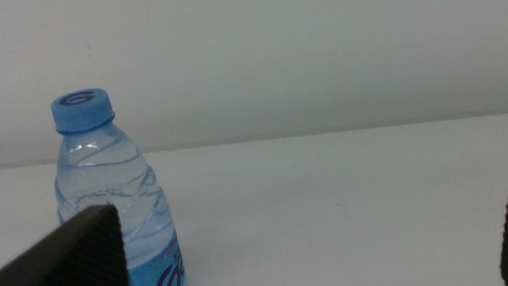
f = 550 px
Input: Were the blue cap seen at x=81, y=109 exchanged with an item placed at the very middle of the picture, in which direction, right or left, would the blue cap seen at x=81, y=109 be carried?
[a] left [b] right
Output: b
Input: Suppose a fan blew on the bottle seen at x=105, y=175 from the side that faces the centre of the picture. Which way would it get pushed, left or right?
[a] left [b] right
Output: a
